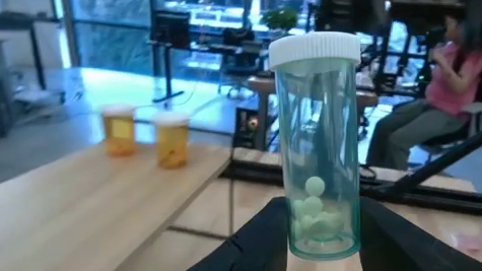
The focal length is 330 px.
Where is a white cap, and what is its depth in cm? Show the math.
Location: (320, 45)
Edges: (269, 52), (359, 46)
Apparent size = √((359 − 269)² + (52 − 46)²) = 90 px
True size ≈ 2.7 cm
Depth = focal length × true size ÷ apparent size = 330 × 2.7 ÷ 90 = 9.9 cm
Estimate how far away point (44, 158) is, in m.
2.573
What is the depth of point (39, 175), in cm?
36.9
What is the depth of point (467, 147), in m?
0.631
